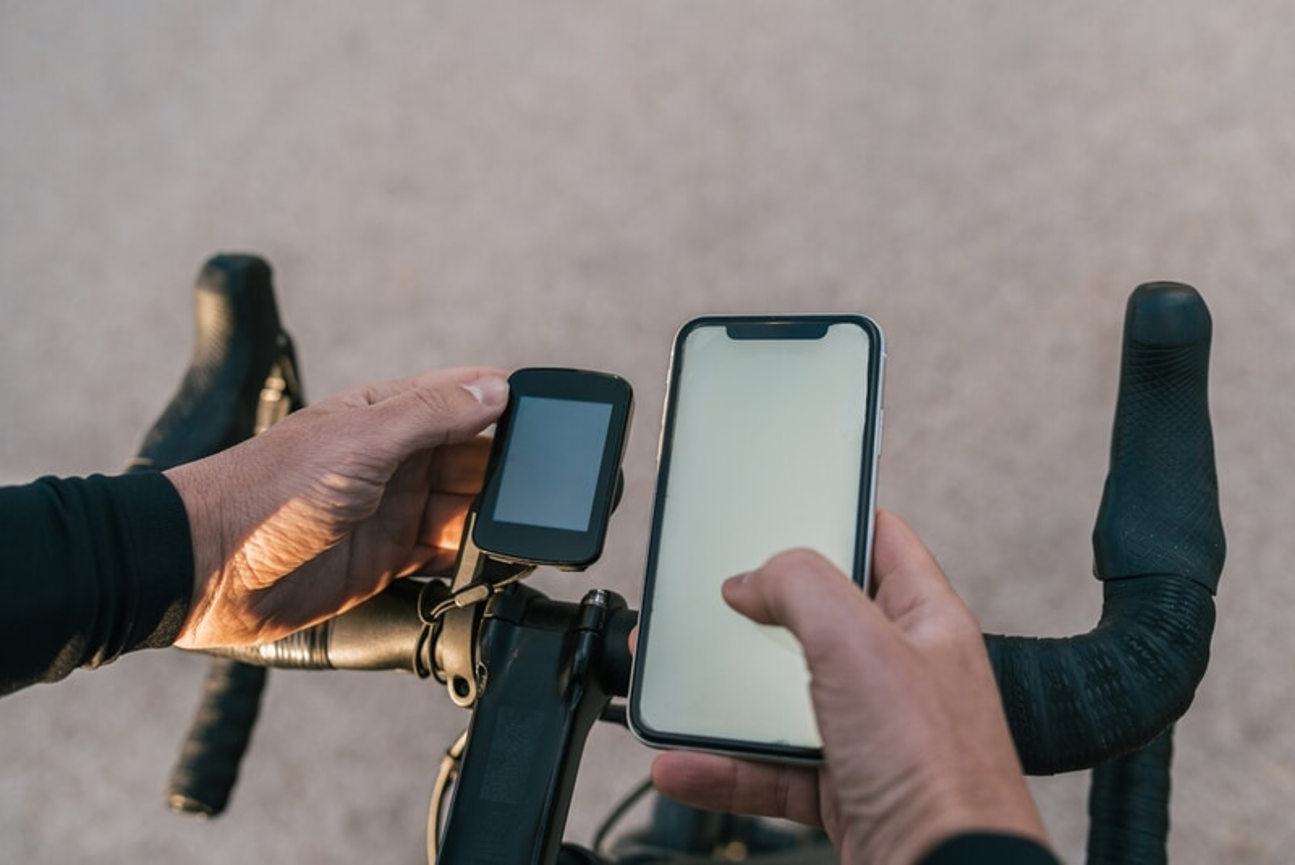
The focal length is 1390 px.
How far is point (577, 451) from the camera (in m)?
0.504
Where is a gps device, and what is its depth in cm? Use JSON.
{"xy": [554, 468], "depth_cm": 50.3}
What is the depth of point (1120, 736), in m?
0.424
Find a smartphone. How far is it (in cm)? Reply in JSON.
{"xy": [743, 511], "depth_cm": 46.6}
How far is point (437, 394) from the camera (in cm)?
52.4
